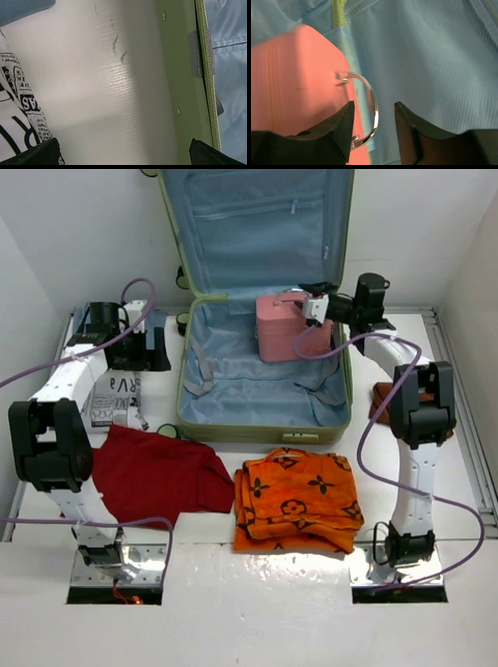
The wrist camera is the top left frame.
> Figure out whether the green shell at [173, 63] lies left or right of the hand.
right
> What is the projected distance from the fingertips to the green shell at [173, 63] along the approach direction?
10.2cm
